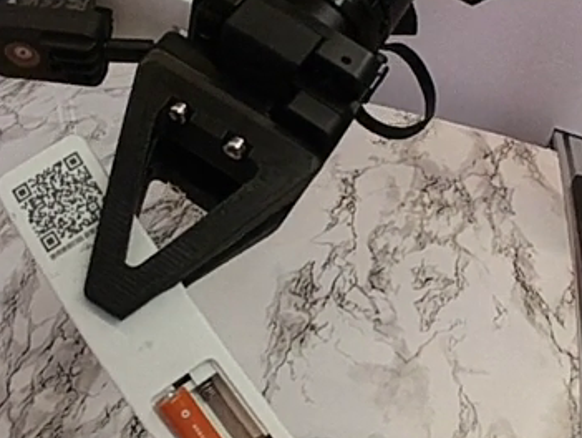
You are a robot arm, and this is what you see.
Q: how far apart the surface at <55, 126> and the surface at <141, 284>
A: 19in
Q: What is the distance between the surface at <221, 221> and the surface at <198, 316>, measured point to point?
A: 1in
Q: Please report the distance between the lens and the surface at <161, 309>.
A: 7in
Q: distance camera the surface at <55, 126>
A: 23in
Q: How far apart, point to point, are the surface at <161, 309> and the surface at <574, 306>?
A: 14in
